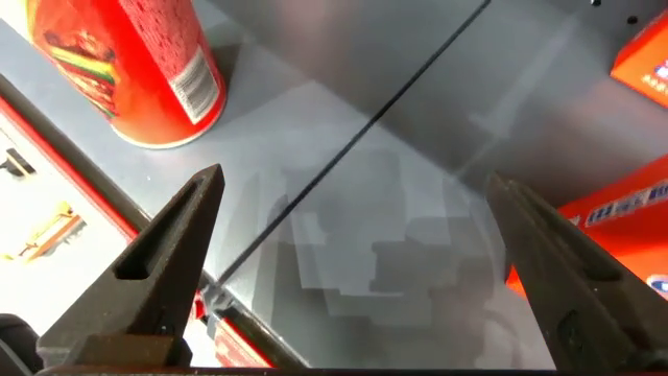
Is the point at (508, 283) or is the point at (574, 80) the farther one from the camera?
Options: the point at (574, 80) | the point at (508, 283)
-> the point at (574, 80)
Is the point at (531, 354) or is the point at (466, 146) the farther one from the camera?
Options: the point at (466, 146) | the point at (531, 354)
-> the point at (466, 146)
the depth at the point at (233, 95)?
Options: 108 millimetres | 217 millimetres
-> 217 millimetres
The point at (412, 179): less than 360 millimetres from camera?
Options: No | Yes
-> Yes
